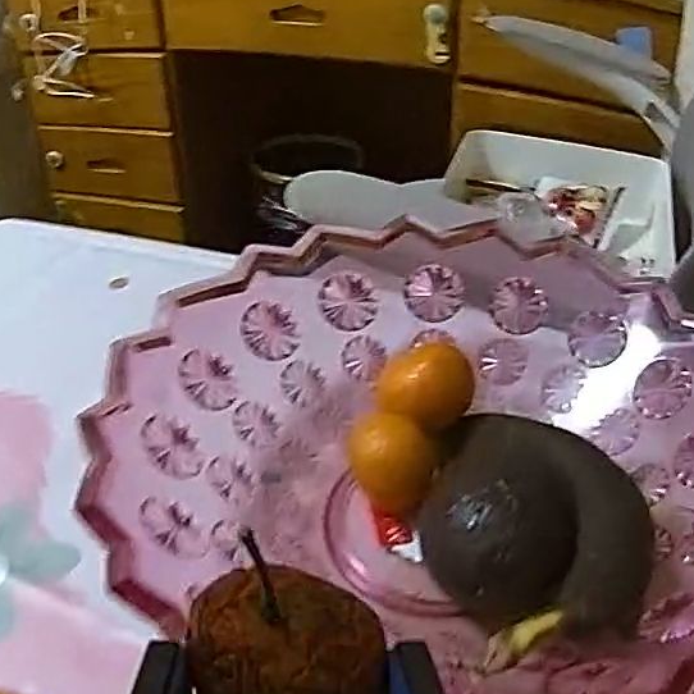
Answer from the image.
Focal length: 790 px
In reality, the tiny orange fruit at x=427, y=383 is 40 mm wide.
The depth of the tiny orange fruit at x=427, y=383 is 326 mm.
